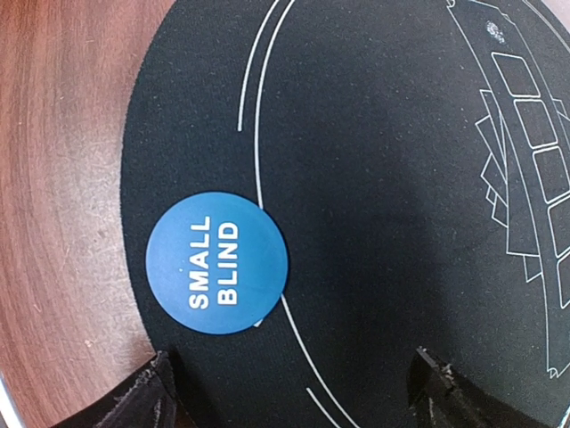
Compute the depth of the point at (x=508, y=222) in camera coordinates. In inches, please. 5.1 inches
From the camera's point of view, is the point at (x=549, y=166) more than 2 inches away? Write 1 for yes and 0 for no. 1
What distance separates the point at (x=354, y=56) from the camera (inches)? 4.9 inches
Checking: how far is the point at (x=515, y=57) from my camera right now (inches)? 6.1 inches
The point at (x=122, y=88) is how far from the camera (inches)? 4.1 inches
